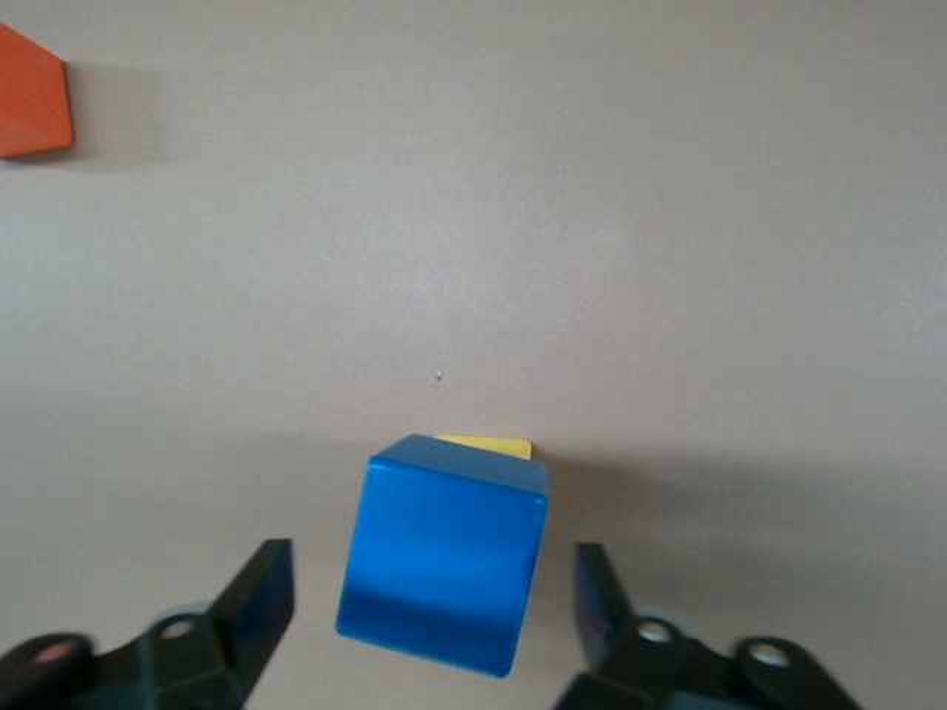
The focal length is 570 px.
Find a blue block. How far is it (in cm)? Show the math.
Position in the image: (444, 570)
Edges: (353, 533), (532, 572)
Size in the image = √((532 - 353)² + (572 - 533)²) = 183 px
Real size ≈ 5.5 cm
Distance from the camera = focal length × real size / size in the image = 570 × 5.5 / 183 = 17.1 cm
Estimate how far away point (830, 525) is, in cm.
28.0
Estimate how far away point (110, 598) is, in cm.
31.9
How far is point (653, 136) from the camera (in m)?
0.29
